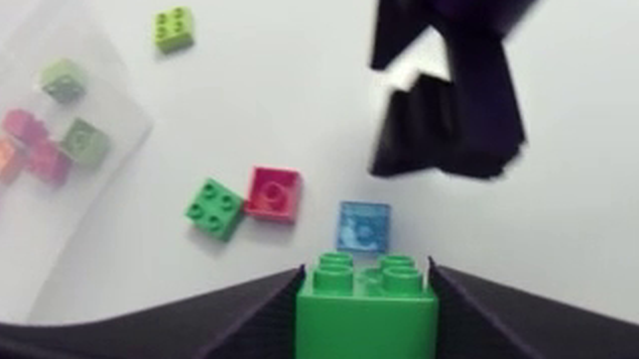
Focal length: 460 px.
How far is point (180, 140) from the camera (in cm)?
33.3
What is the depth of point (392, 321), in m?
0.093
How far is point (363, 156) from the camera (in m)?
0.324
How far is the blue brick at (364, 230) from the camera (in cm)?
28.6
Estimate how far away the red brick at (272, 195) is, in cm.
30.4
